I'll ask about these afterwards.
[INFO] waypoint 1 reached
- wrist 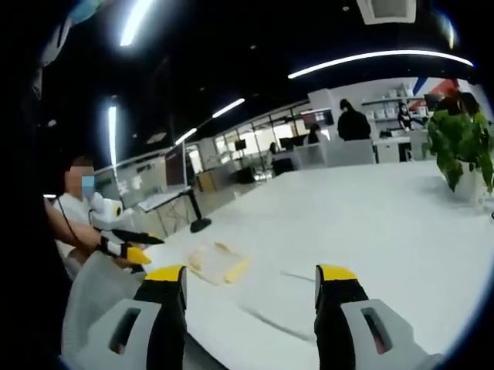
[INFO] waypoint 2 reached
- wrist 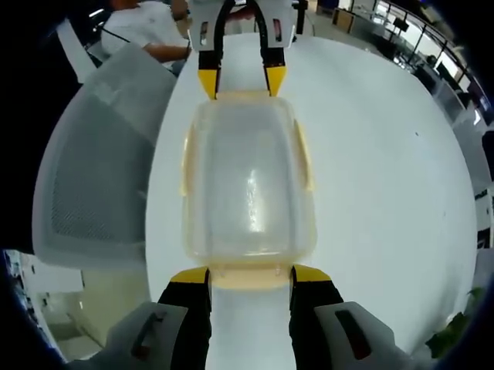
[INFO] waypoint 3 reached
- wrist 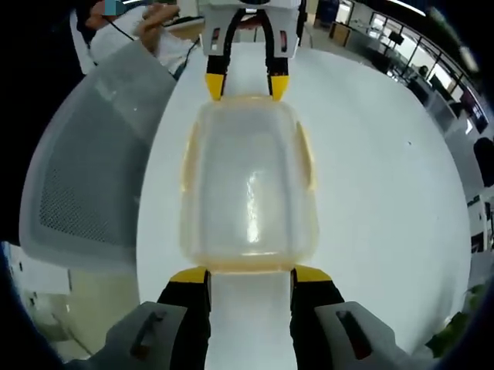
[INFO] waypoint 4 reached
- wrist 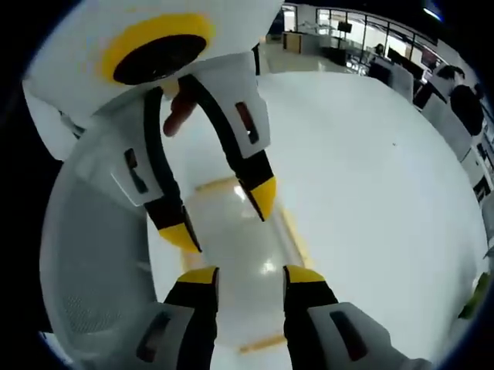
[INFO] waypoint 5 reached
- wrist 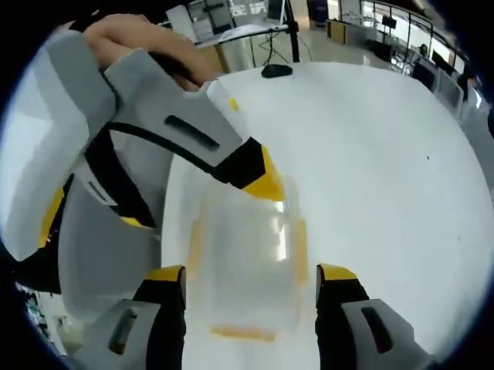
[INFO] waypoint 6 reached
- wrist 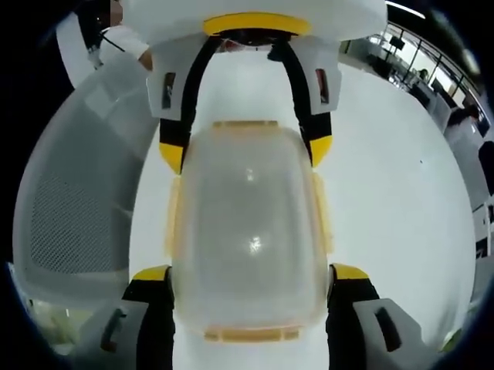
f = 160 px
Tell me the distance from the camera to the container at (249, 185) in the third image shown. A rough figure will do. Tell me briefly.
The depth is 0.19 m.
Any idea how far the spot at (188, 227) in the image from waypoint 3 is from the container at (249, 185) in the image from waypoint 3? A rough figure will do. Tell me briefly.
Roughly 0.09 m.
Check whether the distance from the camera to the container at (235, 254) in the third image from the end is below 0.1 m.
No
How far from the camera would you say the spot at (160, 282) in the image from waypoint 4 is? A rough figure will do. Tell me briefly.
Around 0.19 m.
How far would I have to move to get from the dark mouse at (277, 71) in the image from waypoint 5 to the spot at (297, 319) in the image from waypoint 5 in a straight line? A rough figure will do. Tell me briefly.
roughly 0.60 m
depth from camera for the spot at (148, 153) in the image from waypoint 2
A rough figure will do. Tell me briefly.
I'd estimate 0.27 m.
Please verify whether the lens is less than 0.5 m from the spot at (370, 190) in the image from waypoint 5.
Yes
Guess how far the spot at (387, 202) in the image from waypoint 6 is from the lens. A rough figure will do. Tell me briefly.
0.19 m.
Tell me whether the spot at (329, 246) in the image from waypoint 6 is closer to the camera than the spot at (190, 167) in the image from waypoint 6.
No
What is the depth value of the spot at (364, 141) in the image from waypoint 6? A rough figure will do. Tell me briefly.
Depth: 0.25 m.
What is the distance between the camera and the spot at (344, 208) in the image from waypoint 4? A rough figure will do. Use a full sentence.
The camera is 0.23 m from the spot at (344, 208) in the image from waypoint 4.
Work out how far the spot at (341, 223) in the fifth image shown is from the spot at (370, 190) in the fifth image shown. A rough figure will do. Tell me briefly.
Just about 0.08 m.
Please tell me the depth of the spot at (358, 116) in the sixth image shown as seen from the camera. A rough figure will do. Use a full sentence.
The spot at (358, 116) in the sixth image shown sits about 0.28 m away.
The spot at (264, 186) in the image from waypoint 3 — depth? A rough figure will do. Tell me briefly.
Maybe 0.19 m.
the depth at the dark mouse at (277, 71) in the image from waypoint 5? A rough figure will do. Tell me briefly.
That's 0.41 m.
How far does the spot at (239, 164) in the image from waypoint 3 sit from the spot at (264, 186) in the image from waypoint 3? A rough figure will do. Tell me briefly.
Roughly 0.04 m in a straight line.
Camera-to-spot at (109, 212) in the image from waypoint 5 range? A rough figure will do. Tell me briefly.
Close to 0.20 m.
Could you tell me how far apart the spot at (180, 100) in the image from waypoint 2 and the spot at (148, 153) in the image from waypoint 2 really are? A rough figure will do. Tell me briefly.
Around 0.13 m, point to point.
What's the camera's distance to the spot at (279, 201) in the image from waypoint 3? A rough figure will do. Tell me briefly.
0.18 m.
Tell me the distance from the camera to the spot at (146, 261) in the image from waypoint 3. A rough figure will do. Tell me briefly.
Maybe 0.17 m.
